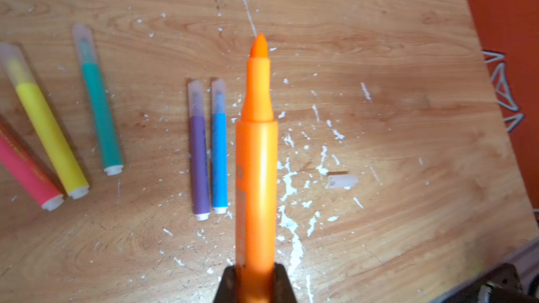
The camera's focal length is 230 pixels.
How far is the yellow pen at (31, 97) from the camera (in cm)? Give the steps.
True size ≈ 13.6 cm
Opposite edges: (4, 42), (81, 196)
Size in pixels = √((81 − 4)² + (196 − 42)²) = 172 px
Depth = focal length × true size / size in pixels = 230 × 13.6 / 172 = 18.2 cm
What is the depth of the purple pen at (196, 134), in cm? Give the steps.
True size ≈ 13.5 cm
Opposite edges: (193, 80), (202, 220)
Size in pixels = √((202 − 193)² + (220 − 80)²) = 140 px
Depth = focal length × true size / size in pixels = 230 × 13.5 / 140 = 22.2 cm
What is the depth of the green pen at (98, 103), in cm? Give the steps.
True size ≈ 13.8 cm
Opposite edges: (80, 24), (115, 174)
Size in pixels = √((115 − 80)² + (174 − 24)²) = 154 px
Depth = focal length × true size / size in pixels = 230 × 13.8 / 154 = 20.6 cm
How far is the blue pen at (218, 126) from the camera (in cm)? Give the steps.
True size ≈ 13.6 cm
Opposite edges: (218, 79), (220, 213)
Size in pixels = √((220 − 218)² + (213 − 79)²) = 134 px
Depth = focal length × true size / size in pixels = 230 × 13.6 / 134 = 23.3 cm
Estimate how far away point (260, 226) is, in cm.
7.9
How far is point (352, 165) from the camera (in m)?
0.314
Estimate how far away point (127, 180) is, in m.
0.214
